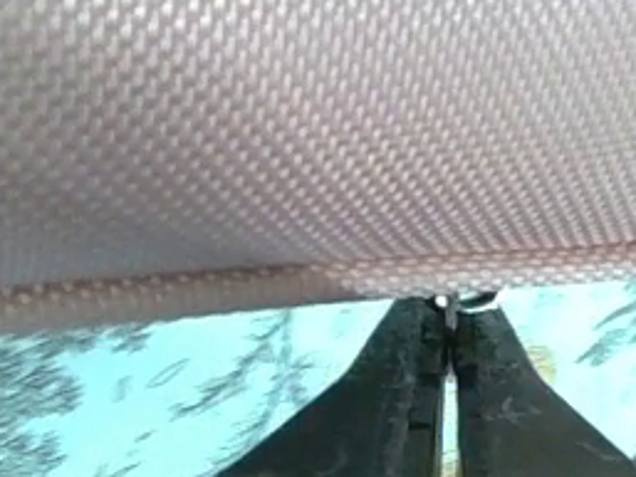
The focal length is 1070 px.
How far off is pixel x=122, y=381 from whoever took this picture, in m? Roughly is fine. About 0.23 metres
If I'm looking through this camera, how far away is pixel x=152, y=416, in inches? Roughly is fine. About 9 inches
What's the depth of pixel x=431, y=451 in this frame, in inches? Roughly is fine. About 4 inches
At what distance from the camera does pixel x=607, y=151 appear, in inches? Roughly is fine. About 4 inches
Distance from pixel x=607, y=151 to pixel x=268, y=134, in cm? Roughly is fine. About 4 centimetres
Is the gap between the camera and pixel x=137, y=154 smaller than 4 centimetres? No
